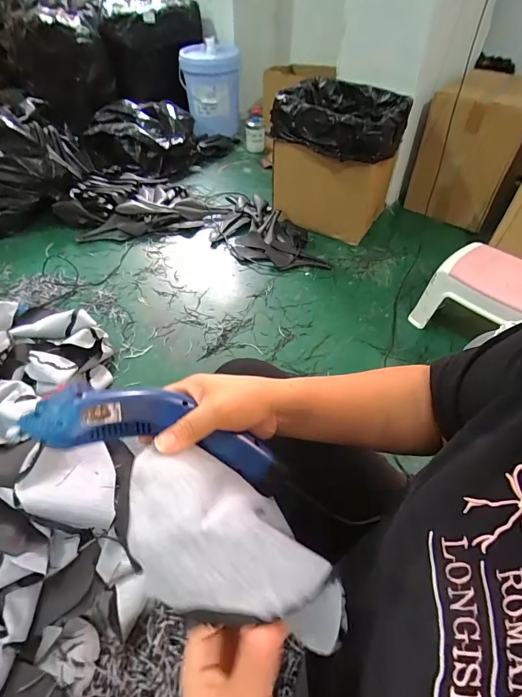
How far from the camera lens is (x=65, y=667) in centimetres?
61.4

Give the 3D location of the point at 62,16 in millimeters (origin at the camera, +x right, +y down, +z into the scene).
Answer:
(-832, -1392, 1544)

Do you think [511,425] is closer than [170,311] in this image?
Yes

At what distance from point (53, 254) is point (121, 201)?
316 mm

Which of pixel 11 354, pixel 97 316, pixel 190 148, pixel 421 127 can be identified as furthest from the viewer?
pixel 190 148

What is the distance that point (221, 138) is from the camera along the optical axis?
1973mm

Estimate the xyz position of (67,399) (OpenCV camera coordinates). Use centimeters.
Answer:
(-15.3, 4.0, 30.1)

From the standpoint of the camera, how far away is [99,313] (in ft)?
3.811

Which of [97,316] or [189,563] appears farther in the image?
[97,316]

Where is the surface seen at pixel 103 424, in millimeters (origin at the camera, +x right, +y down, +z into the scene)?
(-124, 59, 299)

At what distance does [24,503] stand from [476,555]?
0.728 m

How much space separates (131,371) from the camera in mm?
1026

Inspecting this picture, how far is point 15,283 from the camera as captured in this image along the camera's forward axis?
1243mm

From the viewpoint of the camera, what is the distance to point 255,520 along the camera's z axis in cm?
26.4

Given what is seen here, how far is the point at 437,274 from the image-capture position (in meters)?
1.002

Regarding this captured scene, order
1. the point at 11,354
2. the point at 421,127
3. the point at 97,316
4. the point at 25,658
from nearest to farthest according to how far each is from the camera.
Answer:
the point at 25,658, the point at 11,354, the point at 97,316, the point at 421,127

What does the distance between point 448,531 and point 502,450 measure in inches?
2.36

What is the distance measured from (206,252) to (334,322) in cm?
54.6

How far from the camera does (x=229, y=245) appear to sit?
1.388 m

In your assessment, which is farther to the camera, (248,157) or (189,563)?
(248,157)

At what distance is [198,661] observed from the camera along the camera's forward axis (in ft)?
0.835

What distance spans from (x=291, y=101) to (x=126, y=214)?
699mm

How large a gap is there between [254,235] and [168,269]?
0.343 metres
